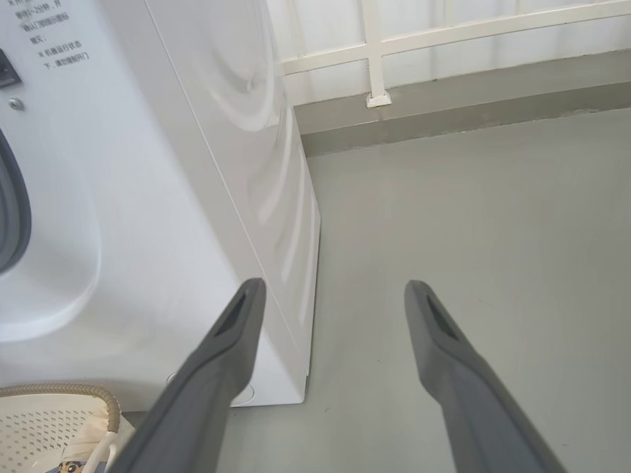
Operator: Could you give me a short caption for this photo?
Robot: A gripper reaches over a grey floor beside a white front-loading washing machine and a basket.
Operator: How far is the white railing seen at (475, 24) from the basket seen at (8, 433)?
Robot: around 1223 mm
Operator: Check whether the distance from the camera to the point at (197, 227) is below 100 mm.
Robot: no
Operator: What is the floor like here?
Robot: Smooth, plain and grey
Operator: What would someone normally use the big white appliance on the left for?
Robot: Washing clothes
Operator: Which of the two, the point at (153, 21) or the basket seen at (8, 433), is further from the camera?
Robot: the basket seen at (8, 433)
